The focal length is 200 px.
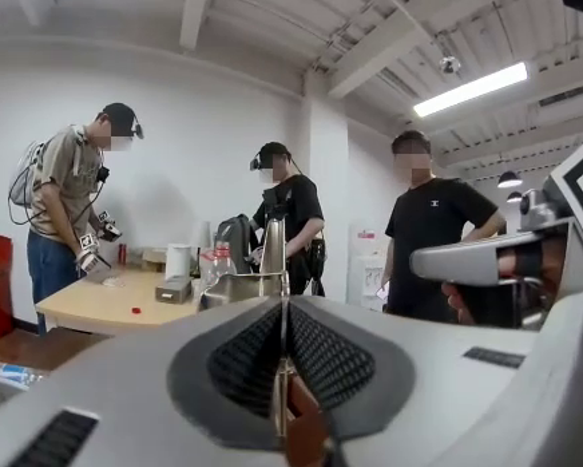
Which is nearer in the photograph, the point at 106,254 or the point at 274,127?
the point at 106,254

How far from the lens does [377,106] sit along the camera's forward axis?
2427mm

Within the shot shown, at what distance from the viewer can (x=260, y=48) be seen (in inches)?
59.07

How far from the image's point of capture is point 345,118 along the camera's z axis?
6.569 feet

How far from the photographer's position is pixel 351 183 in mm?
2333

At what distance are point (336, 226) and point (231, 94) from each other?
1622 millimetres

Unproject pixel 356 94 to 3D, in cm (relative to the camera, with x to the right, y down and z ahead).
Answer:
(89.1, -177.8, 220.0)

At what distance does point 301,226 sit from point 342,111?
1.642 meters

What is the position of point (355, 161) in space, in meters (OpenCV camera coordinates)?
(0.803, -0.876, 2.354)

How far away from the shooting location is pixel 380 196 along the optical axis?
2626 millimetres

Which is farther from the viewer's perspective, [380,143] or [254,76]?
[380,143]

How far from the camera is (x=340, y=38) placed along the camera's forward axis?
132.9 centimetres

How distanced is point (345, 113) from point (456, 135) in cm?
260.6

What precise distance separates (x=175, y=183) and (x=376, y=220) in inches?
93.25

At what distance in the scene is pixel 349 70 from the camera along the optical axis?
1.537m

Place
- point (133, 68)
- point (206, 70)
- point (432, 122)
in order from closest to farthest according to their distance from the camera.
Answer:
point (133, 68) < point (206, 70) < point (432, 122)

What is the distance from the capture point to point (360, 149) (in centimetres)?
240.2
